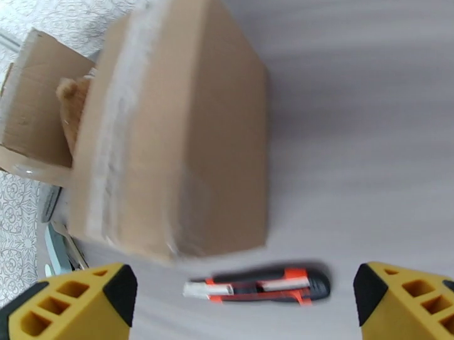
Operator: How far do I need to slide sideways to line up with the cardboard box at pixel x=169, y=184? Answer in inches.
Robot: 1.9 left
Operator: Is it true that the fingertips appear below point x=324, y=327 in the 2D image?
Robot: no
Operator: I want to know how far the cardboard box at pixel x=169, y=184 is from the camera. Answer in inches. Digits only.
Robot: 6.0
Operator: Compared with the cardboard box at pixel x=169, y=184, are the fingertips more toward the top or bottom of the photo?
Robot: bottom
